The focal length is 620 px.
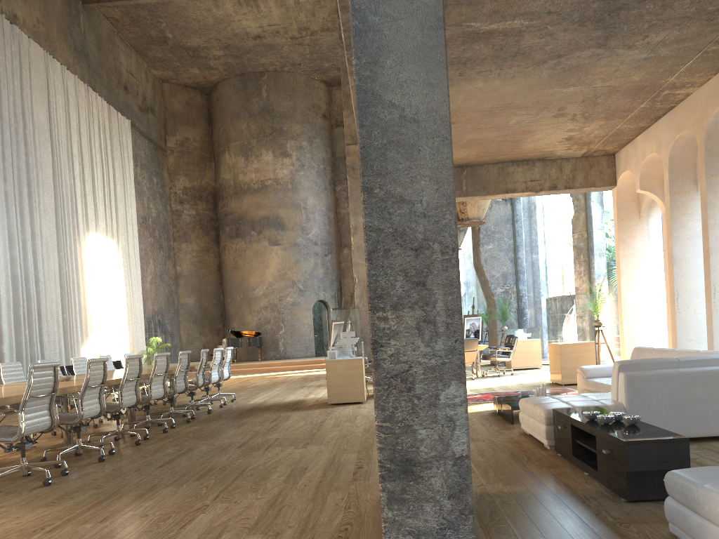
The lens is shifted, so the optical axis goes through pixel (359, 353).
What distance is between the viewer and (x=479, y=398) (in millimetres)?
9430

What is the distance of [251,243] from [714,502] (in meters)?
23.0

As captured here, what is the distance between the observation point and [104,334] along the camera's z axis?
17681 millimetres

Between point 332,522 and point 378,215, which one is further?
point 332,522

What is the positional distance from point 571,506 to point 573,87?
221 inches

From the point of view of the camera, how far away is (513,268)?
16876 mm

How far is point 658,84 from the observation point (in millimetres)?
7377

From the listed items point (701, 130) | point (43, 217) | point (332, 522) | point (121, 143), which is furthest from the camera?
point (121, 143)

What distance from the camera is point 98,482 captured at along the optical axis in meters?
5.12

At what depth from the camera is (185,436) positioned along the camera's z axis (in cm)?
741

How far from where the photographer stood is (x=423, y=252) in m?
2.94

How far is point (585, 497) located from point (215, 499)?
2.46m

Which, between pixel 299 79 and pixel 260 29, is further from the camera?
pixel 299 79

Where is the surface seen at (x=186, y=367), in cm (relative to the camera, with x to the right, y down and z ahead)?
(-254, 21, 905)

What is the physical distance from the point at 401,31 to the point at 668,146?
6995 millimetres

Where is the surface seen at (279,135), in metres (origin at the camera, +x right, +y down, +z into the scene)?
(-3.13, -8.47, 24.05)

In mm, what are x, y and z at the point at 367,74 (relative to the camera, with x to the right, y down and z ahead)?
(38, -1320, 2927)

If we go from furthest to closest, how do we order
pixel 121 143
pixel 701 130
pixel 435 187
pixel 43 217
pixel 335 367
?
1. pixel 121 143
2. pixel 43 217
3. pixel 335 367
4. pixel 701 130
5. pixel 435 187

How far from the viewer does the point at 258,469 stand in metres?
5.25

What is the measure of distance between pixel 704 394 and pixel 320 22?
769 inches

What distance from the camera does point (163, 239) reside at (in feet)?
76.7

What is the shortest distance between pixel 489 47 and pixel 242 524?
513cm

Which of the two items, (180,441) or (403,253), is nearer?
(403,253)
